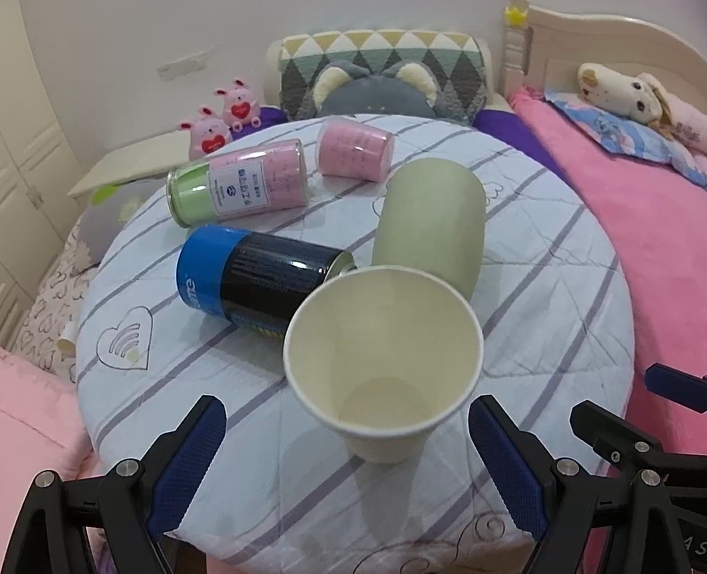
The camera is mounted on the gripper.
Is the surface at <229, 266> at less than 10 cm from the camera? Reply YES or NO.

NO.

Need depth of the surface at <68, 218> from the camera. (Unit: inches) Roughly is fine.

Roughly 53 in.

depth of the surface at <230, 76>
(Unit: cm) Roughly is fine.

Roughly 107 cm.

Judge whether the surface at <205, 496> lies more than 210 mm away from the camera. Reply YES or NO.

NO.

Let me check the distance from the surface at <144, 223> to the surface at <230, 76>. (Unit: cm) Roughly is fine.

Roughly 111 cm.

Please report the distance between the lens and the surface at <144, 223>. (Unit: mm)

Roughly 329 mm.

